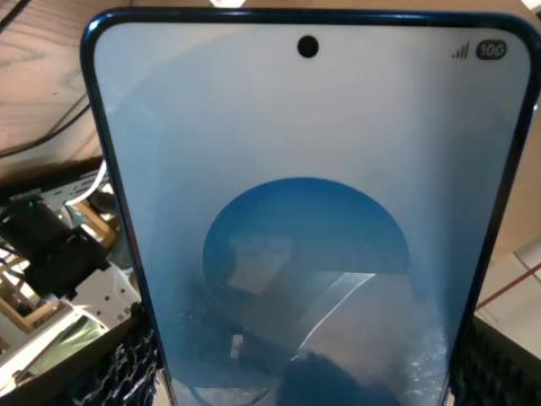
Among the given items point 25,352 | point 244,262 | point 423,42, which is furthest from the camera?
point 25,352

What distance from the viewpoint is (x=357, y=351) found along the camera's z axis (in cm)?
8.6

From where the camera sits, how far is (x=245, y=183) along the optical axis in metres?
0.072

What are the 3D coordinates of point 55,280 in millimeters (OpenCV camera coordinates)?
(-258, 93, 468)

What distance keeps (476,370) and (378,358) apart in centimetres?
2.2

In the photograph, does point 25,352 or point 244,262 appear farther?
point 25,352

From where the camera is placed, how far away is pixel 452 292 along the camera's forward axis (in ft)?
0.250

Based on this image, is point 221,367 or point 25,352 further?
point 25,352

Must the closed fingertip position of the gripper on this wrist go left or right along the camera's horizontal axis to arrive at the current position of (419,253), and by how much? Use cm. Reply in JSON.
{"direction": "right", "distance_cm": 2.2}

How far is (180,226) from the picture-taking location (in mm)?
79

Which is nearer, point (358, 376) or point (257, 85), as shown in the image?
point (257, 85)

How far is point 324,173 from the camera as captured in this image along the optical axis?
6.9cm

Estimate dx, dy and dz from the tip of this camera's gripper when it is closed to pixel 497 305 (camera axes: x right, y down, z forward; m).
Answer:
(2.043, 0.891, 3.007)

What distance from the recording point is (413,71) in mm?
59

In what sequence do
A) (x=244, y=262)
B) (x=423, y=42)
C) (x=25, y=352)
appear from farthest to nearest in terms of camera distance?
(x=25, y=352) → (x=244, y=262) → (x=423, y=42)

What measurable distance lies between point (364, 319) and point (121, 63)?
71 mm

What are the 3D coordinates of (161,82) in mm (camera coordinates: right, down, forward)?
(-19, -21, 67)

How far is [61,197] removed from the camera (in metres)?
0.576

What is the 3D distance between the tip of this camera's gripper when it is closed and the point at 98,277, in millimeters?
441

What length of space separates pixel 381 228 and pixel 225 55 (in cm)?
4.3

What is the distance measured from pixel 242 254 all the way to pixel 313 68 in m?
0.040

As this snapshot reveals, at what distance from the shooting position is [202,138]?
0.070 meters

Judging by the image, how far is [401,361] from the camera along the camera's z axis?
8.6cm

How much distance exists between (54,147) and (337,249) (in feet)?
1.756

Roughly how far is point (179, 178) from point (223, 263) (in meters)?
0.021

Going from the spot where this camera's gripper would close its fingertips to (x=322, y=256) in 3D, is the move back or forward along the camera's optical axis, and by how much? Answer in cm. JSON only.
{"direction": "back", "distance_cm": 1.8}

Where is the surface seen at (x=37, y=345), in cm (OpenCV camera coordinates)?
(-113.9, 70.3, 191.4)
